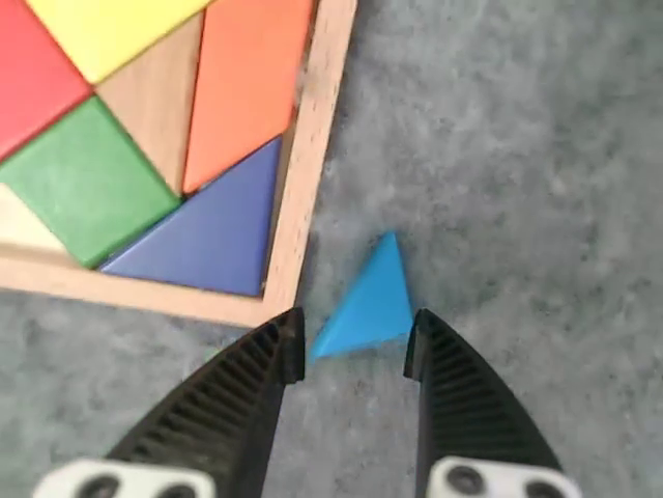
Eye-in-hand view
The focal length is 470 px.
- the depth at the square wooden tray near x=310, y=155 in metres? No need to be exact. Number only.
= 0.14
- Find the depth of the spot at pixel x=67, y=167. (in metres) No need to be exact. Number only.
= 0.13
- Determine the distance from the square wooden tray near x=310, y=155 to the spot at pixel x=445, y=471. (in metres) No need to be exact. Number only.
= 0.09
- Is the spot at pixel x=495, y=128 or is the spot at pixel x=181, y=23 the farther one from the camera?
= spot at pixel x=495, y=128
